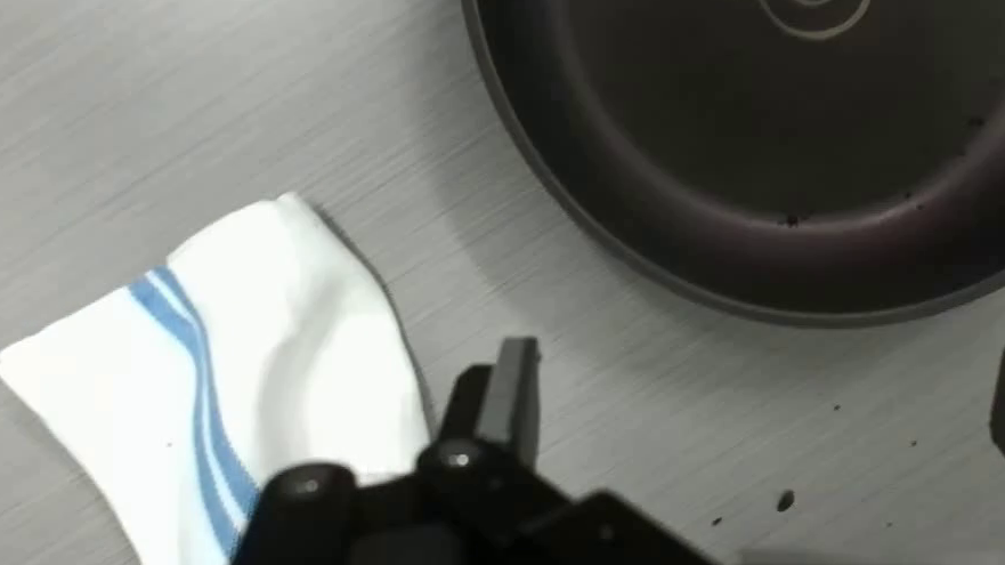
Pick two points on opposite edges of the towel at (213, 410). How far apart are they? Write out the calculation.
True size ~ 15.2 cm
Edges: (98, 488), (387, 296)
Size in pixels = sqrt((387 - 98)**2 + (488 - 296)**2) = 347 px
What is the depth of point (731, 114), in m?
0.39
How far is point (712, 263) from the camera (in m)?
0.37
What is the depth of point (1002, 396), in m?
0.16
